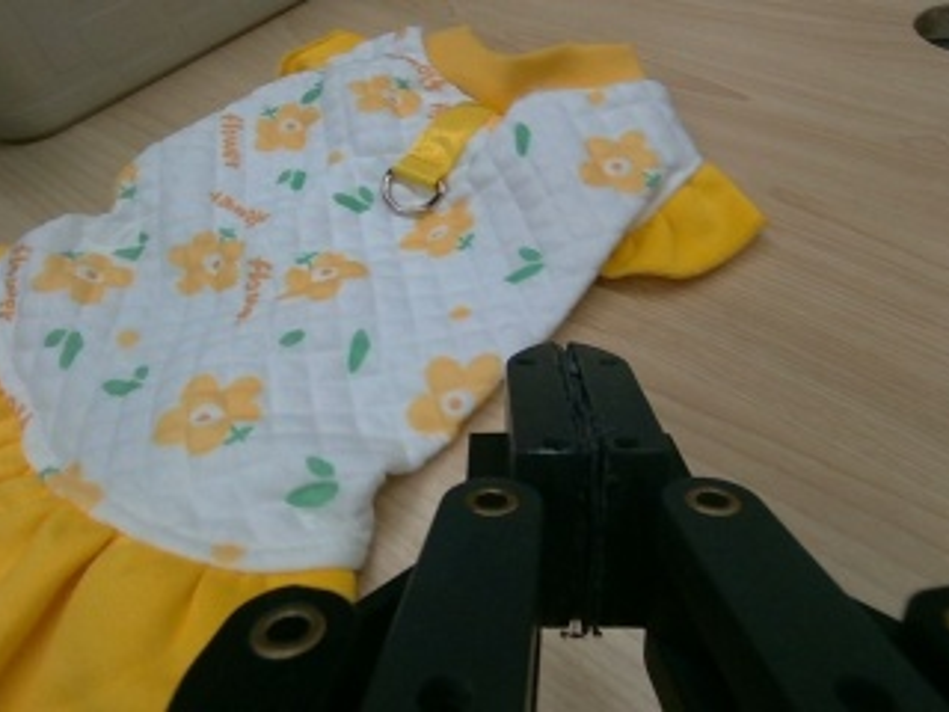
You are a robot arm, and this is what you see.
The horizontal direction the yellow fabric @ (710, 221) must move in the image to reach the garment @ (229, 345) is left.
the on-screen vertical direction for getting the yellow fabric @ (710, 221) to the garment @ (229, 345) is down
